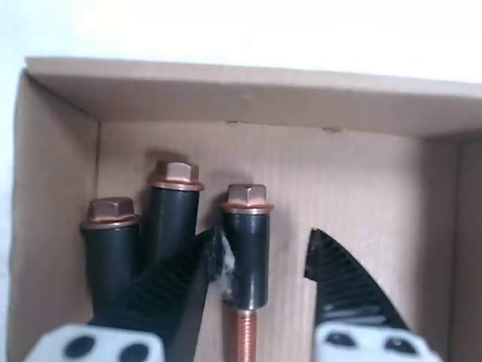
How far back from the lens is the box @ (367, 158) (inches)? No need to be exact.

approximately 5 inches

